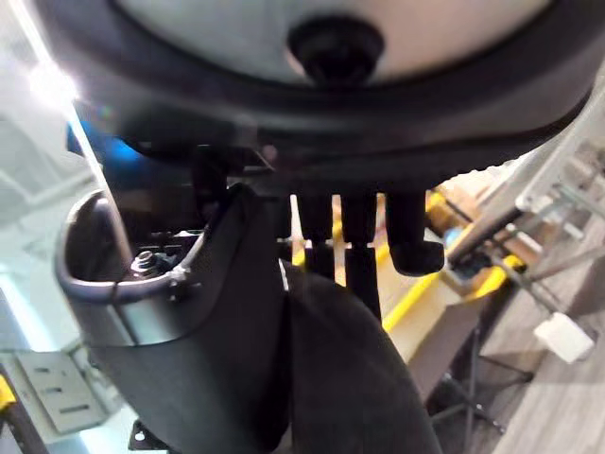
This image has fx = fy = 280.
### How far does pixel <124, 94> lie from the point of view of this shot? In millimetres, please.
53 mm from the camera.

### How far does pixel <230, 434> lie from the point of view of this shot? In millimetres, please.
64 mm from the camera.

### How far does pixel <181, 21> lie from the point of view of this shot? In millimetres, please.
47 mm from the camera.

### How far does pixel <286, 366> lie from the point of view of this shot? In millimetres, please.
72 mm from the camera.

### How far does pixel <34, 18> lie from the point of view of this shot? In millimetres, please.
48 mm from the camera.

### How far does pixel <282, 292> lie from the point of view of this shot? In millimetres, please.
76 mm from the camera.

